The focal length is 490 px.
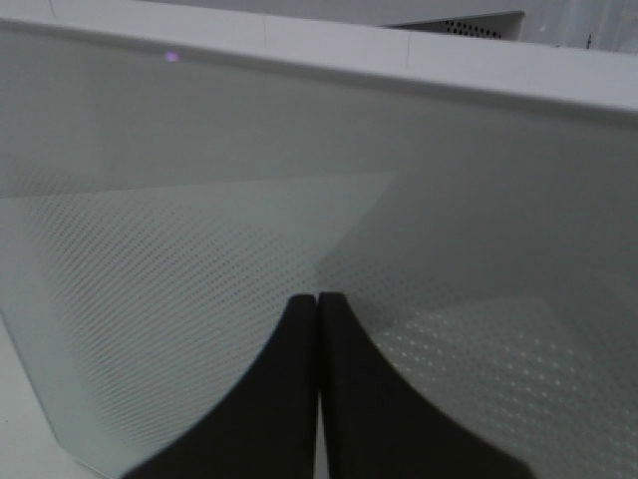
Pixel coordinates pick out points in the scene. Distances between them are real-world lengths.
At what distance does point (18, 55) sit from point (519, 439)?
0.518 ft

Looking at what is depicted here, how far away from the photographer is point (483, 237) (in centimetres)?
9.8

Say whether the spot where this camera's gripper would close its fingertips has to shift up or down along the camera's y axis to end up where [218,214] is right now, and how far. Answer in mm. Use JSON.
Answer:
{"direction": "up", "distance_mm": 33}

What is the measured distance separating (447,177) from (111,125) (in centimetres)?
8.6

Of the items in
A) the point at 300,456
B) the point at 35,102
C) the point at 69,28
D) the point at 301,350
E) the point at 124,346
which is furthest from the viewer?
the point at 124,346

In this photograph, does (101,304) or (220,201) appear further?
(101,304)

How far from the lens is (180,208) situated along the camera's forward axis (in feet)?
0.44

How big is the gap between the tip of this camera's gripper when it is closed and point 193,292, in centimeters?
4.8

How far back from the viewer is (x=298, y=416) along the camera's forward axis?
71mm

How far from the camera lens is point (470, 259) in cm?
10.2

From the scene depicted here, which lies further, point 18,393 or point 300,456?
point 18,393

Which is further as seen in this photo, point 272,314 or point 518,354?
point 272,314

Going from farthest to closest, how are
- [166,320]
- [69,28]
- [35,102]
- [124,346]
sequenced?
[124,346]
[166,320]
[35,102]
[69,28]

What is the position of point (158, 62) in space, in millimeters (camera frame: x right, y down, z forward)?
(-35, -35, 110)

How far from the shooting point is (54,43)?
121mm

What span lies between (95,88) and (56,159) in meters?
0.04

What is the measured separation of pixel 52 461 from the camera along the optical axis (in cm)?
29.9

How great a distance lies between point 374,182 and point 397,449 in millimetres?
55

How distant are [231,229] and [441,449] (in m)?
0.08

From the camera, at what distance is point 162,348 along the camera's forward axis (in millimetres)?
175

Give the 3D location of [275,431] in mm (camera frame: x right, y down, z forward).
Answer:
(-6, 29, 67)

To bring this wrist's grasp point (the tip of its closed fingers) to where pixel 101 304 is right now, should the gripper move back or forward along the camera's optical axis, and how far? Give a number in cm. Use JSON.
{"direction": "forward", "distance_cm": 5.9}

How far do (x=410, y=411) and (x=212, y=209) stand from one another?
0.08 m

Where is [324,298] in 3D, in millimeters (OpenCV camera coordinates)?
(2, 19, 114)

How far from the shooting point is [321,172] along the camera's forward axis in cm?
10.7

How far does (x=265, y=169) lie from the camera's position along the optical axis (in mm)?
113

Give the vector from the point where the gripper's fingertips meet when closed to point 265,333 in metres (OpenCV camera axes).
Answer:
(-0.015, 0.002, 0.023)
